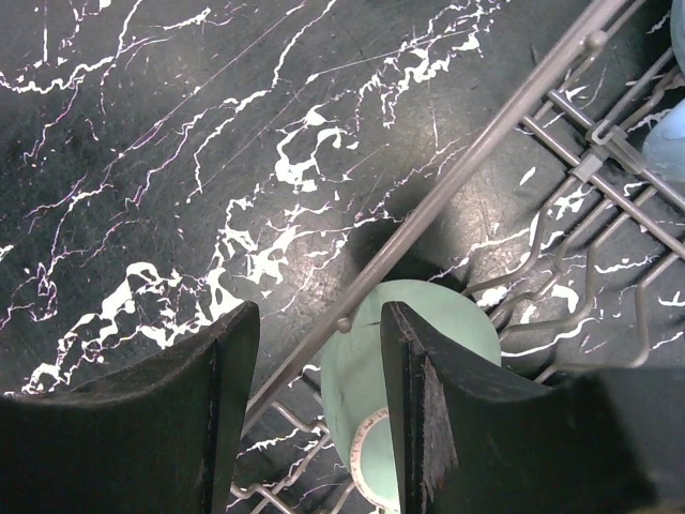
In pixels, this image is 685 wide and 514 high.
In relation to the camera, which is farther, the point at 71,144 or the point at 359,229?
the point at 71,144

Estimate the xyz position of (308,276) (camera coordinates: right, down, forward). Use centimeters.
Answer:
(-1.9, 0.9, 22.8)

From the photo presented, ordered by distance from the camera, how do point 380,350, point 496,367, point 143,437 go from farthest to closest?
1. point 380,350
2. point 496,367
3. point 143,437

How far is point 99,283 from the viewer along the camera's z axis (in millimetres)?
253

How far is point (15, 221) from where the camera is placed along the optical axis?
0.257 meters

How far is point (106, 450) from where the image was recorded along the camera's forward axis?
52mm

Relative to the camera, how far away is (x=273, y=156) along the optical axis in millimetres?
220

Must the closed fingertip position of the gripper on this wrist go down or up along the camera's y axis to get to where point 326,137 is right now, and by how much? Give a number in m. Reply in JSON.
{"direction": "up", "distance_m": 0.079}

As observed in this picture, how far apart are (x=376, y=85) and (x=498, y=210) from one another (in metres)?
0.085

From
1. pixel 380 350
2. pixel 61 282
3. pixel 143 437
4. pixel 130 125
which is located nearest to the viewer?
pixel 143 437

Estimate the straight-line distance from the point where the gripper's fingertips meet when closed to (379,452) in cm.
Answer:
5.6

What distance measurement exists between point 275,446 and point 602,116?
9.62 inches

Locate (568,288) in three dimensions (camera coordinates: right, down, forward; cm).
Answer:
(11.0, 1.3, 20.5)

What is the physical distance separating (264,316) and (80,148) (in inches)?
5.67

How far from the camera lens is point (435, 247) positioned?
21.3 centimetres

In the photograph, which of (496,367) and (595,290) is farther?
(595,290)

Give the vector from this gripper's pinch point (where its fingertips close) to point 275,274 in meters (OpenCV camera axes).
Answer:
(-0.029, -0.009, 0.082)

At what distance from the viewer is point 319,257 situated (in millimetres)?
225

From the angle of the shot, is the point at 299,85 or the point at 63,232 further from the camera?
the point at 63,232

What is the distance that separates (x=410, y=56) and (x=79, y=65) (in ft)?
0.596

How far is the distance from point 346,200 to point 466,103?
74mm

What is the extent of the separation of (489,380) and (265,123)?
0.183 meters

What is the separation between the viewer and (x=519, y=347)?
0.701 feet

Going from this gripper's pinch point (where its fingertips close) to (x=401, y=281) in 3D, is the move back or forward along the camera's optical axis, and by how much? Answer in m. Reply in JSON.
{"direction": "forward", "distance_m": 0.039}

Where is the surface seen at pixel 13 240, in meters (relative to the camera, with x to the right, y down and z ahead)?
(-0.206, -0.013, 0.260)

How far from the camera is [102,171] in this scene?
0.788 feet

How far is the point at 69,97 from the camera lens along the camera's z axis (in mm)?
236
